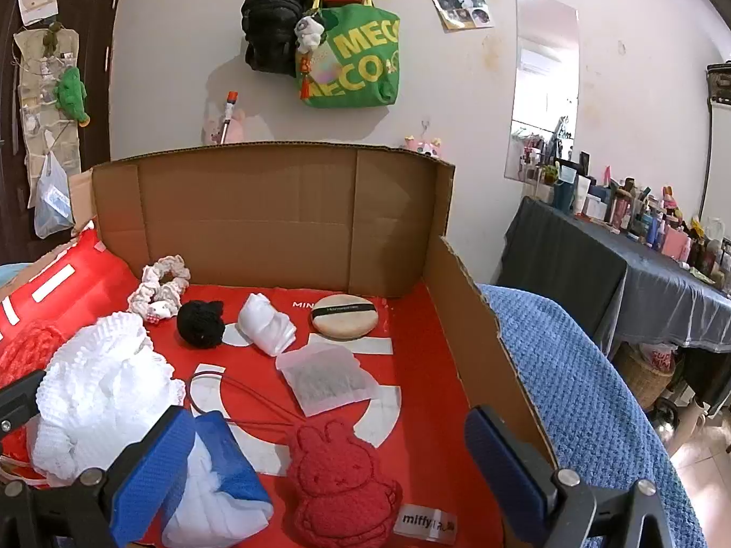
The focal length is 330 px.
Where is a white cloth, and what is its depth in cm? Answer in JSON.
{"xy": [269, 327], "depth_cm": 23.3}
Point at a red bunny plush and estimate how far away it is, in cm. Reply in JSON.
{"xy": [347, 511], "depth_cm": 11.1}
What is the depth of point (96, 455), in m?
0.096
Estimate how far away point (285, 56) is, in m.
0.822
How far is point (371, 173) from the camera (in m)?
0.253
